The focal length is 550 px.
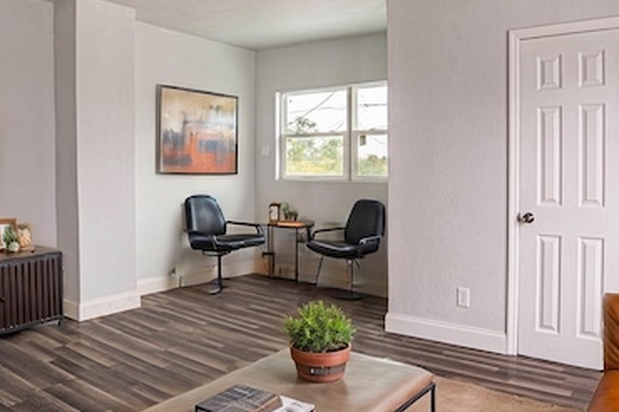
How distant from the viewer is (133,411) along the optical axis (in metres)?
3.03

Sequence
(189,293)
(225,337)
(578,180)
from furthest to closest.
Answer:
(189,293)
(225,337)
(578,180)

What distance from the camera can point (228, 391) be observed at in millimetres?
2042

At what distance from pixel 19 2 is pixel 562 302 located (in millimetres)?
4702

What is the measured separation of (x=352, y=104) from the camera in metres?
5.79

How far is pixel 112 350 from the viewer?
3979 mm

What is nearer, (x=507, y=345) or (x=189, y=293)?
(x=507, y=345)

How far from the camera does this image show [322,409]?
78.0 inches

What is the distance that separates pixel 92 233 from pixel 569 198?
372cm

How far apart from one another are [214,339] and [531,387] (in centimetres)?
224

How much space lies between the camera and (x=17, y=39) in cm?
466

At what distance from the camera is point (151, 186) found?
5.74 meters

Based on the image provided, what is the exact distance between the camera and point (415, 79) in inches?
159

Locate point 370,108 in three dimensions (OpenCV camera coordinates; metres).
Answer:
(0.65, -1.03, 5.67)

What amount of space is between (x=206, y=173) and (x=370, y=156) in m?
1.81

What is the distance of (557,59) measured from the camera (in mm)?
3352

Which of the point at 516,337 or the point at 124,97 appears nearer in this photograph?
the point at 516,337

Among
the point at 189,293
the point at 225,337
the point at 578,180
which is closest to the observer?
the point at 578,180

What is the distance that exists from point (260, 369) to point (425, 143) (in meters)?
2.26

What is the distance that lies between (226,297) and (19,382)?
2.19 meters

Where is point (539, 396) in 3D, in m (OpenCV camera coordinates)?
(1.28, 1.05, 2.97)

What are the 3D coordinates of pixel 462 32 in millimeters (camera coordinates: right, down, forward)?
(1093, -1234, 3762)

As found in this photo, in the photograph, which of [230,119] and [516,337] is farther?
[230,119]
